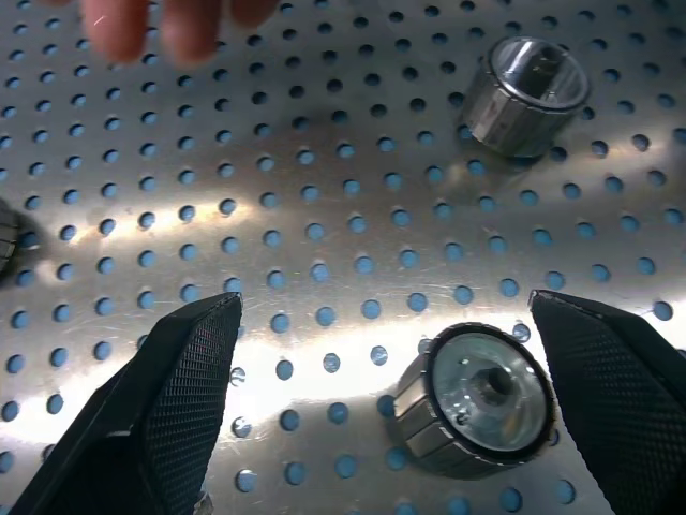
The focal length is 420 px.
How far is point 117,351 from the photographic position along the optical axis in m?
0.156

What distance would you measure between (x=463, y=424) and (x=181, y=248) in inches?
4.82

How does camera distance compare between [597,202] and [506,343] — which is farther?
[597,202]

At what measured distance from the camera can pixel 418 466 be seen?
137mm

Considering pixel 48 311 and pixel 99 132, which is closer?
pixel 48 311

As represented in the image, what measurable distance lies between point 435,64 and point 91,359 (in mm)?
194

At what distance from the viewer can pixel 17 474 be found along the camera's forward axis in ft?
0.464

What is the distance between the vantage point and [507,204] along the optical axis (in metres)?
0.172

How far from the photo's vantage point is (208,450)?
0.079m

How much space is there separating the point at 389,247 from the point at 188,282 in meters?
0.080

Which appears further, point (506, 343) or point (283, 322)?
point (283, 322)

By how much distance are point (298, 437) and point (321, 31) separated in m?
0.189

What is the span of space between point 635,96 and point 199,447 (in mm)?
221

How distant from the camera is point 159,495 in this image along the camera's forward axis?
62mm

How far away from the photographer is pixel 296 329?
0.155 meters

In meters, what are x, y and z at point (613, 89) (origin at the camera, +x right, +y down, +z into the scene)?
(0.125, -0.075, 0.190)

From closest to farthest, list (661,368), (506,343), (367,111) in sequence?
(661,368) → (506,343) → (367,111)

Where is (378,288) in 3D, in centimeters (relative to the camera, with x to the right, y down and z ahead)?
(1.6, 1.2, 16.0)

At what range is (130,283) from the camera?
16.6 centimetres

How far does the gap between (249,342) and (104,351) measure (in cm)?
5.5

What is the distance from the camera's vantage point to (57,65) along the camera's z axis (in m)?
0.214

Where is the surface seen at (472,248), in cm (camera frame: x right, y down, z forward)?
(5.3, -0.3, 16.5)

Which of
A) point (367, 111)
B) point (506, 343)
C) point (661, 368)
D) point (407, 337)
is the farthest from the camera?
point (367, 111)
